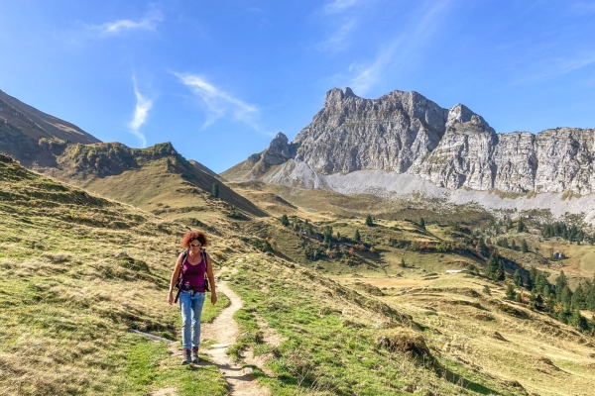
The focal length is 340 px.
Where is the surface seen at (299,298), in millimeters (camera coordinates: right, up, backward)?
(233, -9474, -32406)

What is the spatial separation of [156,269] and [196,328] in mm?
22883

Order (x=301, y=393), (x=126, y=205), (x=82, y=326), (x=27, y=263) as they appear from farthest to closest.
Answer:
(x=126, y=205)
(x=27, y=263)
(x=82, y=326)
(x=301, y=393)

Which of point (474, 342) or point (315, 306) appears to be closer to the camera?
point (315, 306)

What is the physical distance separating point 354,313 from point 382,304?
72.1ft

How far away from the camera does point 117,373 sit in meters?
10.9

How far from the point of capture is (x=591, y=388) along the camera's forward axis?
109 feet

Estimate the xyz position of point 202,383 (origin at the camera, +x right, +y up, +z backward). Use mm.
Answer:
(-2899, -5692, -10539)

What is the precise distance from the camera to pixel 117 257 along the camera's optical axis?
2983cm

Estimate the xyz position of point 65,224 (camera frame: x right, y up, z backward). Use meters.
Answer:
(-26.80, -3.04, -39.84)

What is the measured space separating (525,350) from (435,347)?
2531cm

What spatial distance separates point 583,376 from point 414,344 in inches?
1343

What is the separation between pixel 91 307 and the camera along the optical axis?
1664 cm

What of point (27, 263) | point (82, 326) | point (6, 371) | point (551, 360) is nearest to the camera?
point (6, 371)

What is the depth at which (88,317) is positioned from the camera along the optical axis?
1517 centimetres

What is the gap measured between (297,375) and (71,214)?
4251 cm

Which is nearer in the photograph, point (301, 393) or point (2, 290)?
point (301, 393)

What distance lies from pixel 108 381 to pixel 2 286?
972cm

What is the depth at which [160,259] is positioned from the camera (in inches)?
1476

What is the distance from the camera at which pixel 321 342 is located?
704 inches

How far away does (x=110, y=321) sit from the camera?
1576 cm

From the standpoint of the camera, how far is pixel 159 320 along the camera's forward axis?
18.3 m

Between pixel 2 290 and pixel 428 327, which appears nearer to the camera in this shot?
pixel 2 290
